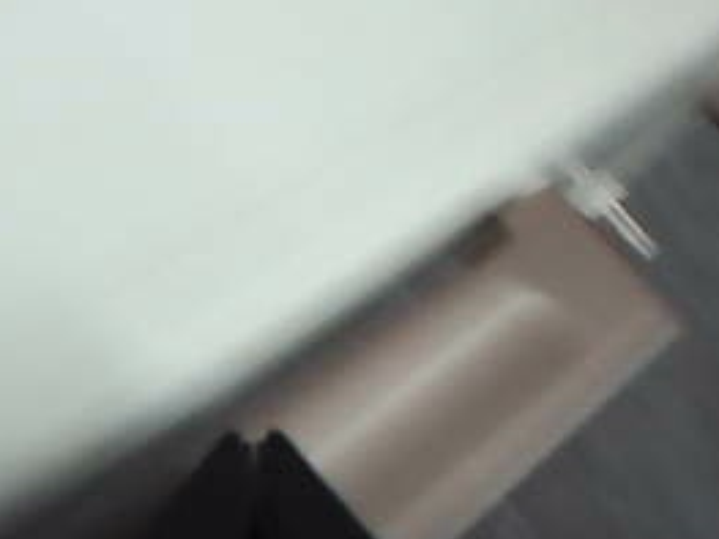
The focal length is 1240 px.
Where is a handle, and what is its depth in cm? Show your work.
Location: (482, 384)
Edges: (404, 312), (538, 460)
Size in the image = √((538 − 404)² + (460 − 312)²) = 200 px
Real size ≈ 2.2 cm
Distance from the camera = focal length × real size ÷ size in the image = 1240 × 2.2 ÷ 200 = 13.6 cm
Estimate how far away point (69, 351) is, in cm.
11.8
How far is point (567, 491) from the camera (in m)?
0.373
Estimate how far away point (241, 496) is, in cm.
10.6
